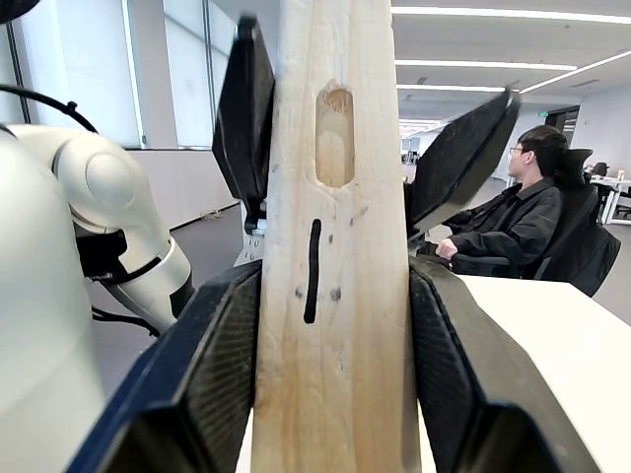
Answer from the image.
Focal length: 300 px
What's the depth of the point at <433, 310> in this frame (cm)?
6.6 centimeters
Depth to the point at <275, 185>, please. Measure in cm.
8.7 centimeters
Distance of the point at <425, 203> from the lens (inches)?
3.6 inches
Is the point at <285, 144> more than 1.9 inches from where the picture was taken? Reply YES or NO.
YES
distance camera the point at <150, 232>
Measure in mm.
279 millimeters
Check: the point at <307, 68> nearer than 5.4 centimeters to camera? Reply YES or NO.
NO
